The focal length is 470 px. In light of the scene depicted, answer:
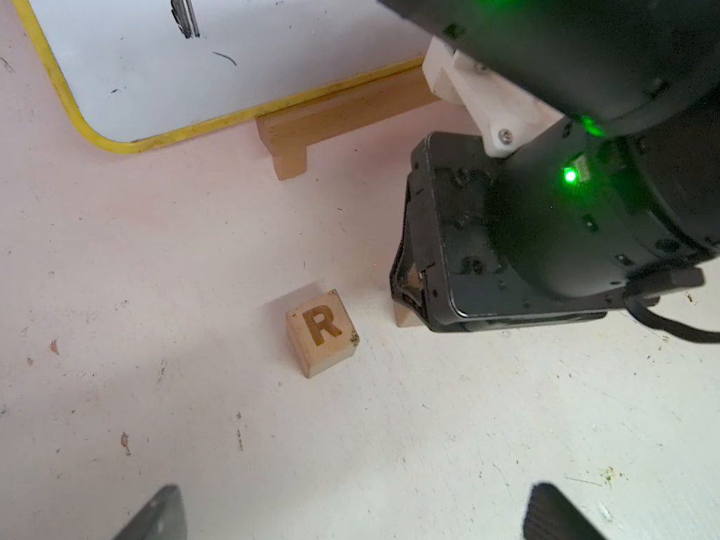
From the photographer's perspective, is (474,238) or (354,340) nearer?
(474,238)

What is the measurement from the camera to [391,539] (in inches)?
9.41

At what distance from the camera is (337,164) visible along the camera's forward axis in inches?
12.49

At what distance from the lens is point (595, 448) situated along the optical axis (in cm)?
26.9

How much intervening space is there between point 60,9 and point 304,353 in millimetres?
180

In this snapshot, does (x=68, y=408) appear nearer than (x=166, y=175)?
Yes

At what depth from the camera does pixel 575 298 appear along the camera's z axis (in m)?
0.18

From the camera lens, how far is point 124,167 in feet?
0.97

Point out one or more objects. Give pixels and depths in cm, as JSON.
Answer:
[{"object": "wooden stand", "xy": [337, 115], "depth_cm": 26.6}]

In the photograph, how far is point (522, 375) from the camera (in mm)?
279

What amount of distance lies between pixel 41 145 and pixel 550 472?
0.35 meters

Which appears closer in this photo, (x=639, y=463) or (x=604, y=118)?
(x=604, y=118)

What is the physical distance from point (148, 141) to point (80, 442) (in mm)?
146

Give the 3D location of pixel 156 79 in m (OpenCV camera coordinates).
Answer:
(-0.101, -0.089, 0.229)

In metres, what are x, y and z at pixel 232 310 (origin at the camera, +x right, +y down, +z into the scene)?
(-0.073, 0.021, 0.271)

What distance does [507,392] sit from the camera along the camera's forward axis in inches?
10.81

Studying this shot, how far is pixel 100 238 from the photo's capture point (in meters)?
0.28

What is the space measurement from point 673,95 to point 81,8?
0.22 meters
